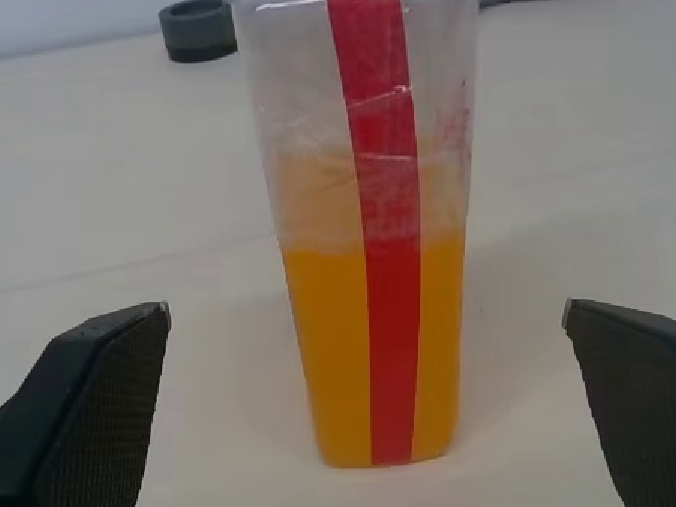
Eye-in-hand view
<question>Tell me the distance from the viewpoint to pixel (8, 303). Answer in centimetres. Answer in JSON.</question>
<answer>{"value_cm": 25.9}</answer>
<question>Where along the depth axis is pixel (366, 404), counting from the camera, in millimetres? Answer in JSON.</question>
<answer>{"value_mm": 156}</answer>
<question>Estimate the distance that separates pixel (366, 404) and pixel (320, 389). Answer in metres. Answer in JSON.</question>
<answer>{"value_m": 0.013}</answer>
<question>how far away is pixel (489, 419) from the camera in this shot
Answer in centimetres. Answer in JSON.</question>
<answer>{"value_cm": 18.8}</answer>
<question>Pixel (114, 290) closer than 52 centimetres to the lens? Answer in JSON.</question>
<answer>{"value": true}</answer>
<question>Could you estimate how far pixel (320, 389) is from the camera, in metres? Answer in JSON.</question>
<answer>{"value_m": 0.154}</answer>
